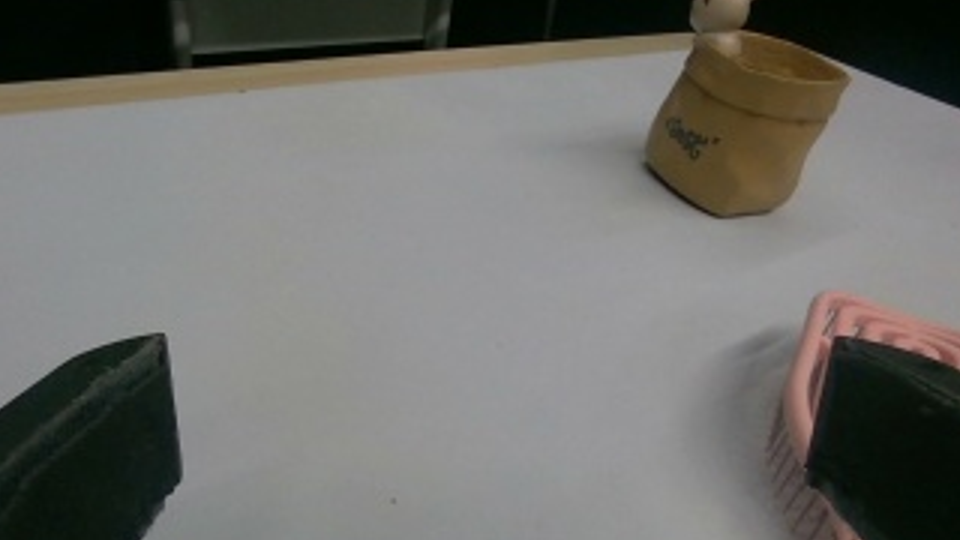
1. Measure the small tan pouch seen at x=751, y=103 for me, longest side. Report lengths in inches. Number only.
4.2
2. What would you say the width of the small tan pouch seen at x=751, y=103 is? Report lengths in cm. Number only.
7.5
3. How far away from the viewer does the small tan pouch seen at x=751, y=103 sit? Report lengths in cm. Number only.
31.6
